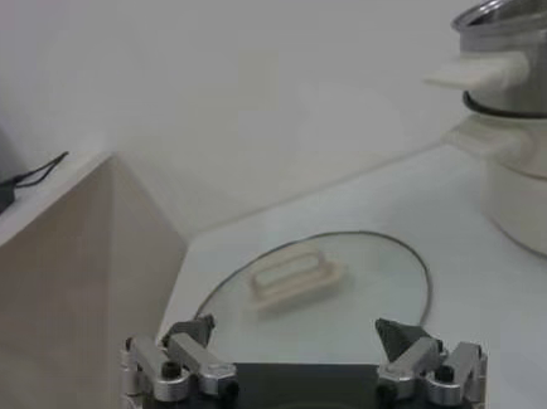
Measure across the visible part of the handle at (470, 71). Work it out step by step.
Physical size ≈ 7.5 cm
Edges: (433, 73), (528, 70)
Apparent size = √((528 - 433)² + (73 - 70)²) = 95 px
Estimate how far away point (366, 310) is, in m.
0.416
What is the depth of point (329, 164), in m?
0.720
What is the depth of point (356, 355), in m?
0.375
